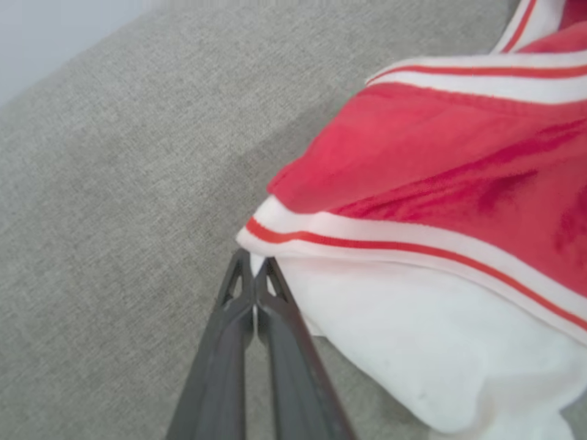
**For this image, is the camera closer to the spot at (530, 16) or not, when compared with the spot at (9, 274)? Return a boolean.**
false

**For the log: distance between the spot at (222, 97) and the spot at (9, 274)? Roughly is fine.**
roughly 145 millimetres

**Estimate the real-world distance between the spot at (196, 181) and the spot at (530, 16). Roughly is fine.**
roughly 209 millimetres

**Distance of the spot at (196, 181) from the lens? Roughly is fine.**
roughly 149 millimetres

